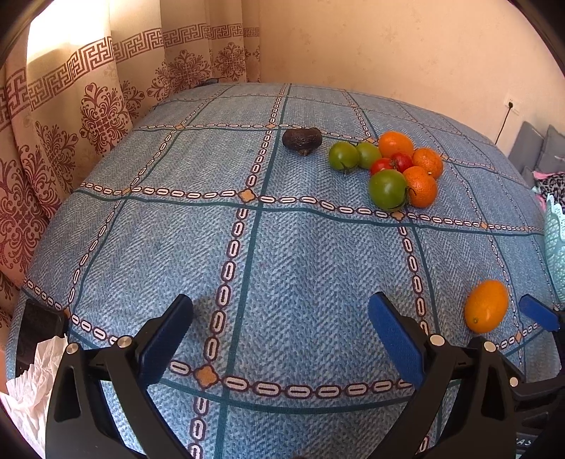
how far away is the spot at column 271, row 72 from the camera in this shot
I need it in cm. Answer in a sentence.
From the lens, the spot at column 271, row 72 is about 87.4 cm away.
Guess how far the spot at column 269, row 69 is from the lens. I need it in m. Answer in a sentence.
Relative to the camera, the spot at column 269, row 69 sits at a depth of 0.865 m.
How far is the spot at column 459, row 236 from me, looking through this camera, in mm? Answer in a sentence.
The estimated depth of the spot at column 459, row 236 from the camera is 152 mm.
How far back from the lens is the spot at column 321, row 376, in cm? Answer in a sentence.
The camera sees the spot at column 321, row 376 at a depth of 9.4 cm.
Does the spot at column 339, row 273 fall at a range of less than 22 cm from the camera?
yep
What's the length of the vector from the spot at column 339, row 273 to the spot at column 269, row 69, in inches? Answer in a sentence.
As the crow flies, the spot at column 339, row 273 to the spot at column 269, row 69 is 44.1 in.
